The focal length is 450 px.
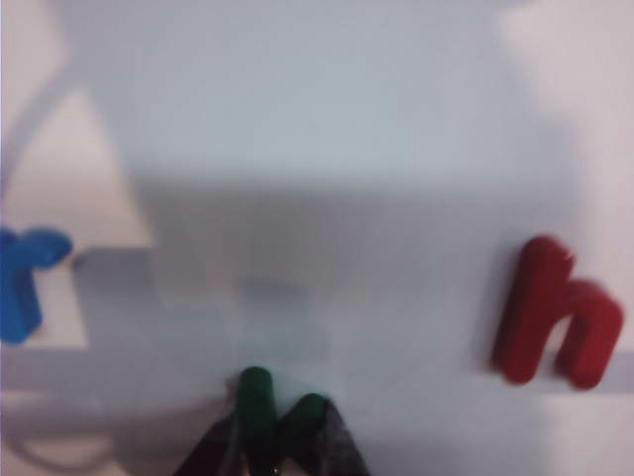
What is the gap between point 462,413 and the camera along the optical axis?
10.0 cm

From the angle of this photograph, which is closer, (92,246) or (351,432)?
(92,246)

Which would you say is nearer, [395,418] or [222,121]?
[222,121]

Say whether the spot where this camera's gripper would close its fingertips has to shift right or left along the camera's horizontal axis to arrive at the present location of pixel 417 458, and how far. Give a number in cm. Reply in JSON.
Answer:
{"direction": "right", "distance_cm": 3.1}

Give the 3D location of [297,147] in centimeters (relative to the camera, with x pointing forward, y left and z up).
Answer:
(7.5, 0.4, 1.5)

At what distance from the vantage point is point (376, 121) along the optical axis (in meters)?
0.073

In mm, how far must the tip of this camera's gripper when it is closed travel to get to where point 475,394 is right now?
42

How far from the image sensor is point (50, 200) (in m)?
0.079

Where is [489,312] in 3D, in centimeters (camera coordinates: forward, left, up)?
(8.9, -3.3, -1.5)

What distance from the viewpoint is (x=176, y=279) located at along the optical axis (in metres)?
0.085

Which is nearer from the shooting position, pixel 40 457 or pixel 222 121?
pixel 222 121

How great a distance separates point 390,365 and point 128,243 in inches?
2.25

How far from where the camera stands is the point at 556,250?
0.081 m

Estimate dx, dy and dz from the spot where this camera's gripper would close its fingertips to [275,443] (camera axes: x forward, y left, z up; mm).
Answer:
(3, 1, -8)

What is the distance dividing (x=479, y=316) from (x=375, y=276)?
0.076ft

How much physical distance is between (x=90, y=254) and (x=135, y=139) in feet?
0.079

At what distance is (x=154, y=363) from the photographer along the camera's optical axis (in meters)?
0.094

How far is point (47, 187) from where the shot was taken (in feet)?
0.255

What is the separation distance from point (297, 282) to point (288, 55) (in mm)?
40

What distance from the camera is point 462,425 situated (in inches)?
4.01

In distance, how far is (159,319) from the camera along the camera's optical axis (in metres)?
0.089

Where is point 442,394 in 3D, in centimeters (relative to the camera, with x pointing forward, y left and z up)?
(9.8, -2.6, -3.4)

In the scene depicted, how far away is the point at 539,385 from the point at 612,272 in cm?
2.9
